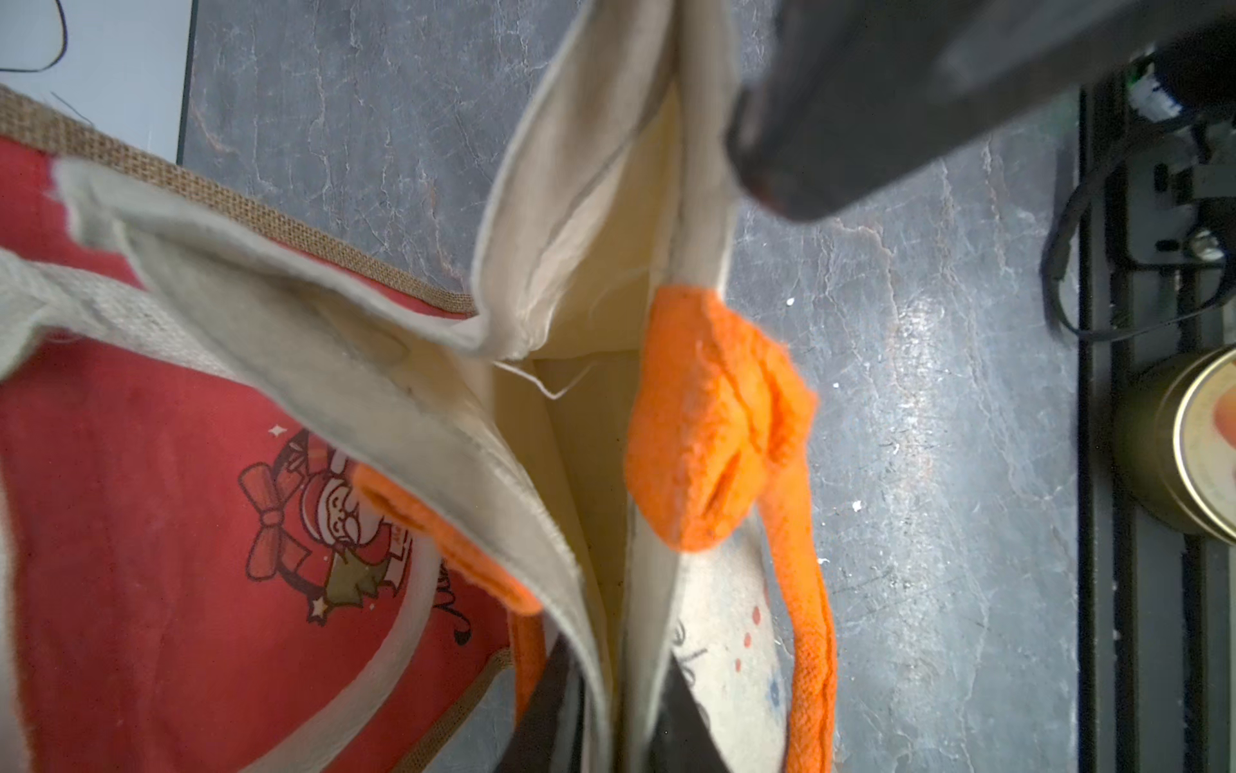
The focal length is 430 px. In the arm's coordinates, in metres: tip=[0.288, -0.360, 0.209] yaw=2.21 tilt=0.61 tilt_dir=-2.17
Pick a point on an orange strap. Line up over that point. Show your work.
Orange strap: at (723, 411)
Where the gripper would land: (614, 634)
Offset right in the picture ~ 0.023 m
Offset up in the picture ~ 0.044 m
Picture right, in the arm's axes = (cos(yaw), sin(yaw)) = (cos(2.21), sin(2.21)) = (-0.597, 0.803)
Picture up, in the arm's axes = (-sin(yaw), cos(yaw)) = (-0.803, -0.597)
Move = offset right * picture right + offset up * picture up = 0.023 * (-0.597, 0.803) + 0.044 * (-0.803, -0.597) = (-0.049, -0.008) m
Target = tip + move = (0.288, -0.360) + (-0.049, -0.008) = (0.239, -0.368) m
Distance to move = sqrt((-0.049)**2 + (-0.008)**2) = 0.050 m
Already lined up (within 0.02 m)? 0.050 >= 0.02, so no
